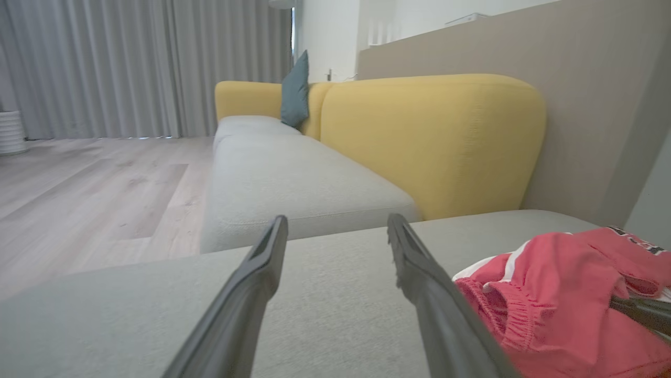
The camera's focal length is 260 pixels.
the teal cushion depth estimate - 176 cm
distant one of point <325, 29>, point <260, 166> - point <325, 29>
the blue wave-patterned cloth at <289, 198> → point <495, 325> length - blue wave-patterned cloth not found
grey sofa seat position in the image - <294, 179>
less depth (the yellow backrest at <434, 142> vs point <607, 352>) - point <607, 352>
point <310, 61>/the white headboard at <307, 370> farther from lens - not visible
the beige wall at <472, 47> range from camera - 93 cm
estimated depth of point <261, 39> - 315 cm
